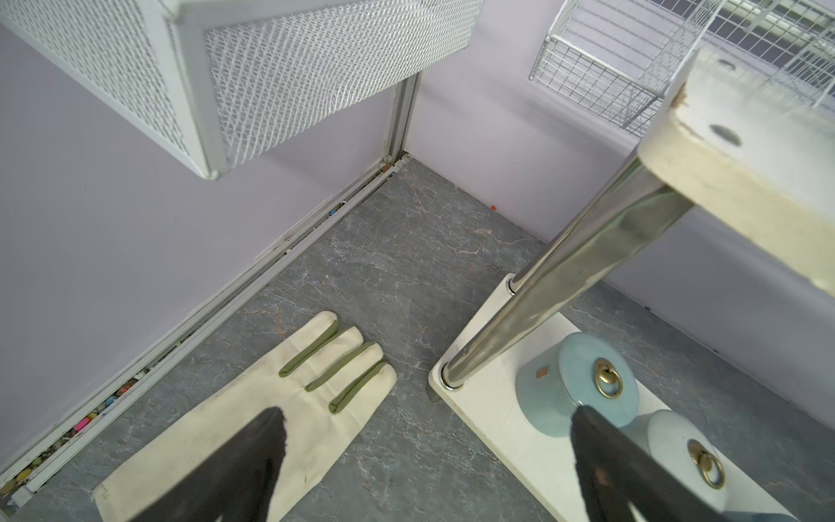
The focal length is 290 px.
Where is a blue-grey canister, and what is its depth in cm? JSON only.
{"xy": [578, 374], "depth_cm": 26.3}
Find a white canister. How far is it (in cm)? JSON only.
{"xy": [662, 432], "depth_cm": 26.1}
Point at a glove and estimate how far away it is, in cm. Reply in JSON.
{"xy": [326, 377], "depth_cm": 33.4}
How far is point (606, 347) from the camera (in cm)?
28.5
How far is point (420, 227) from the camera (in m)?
0.522
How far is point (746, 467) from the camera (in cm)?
43.4
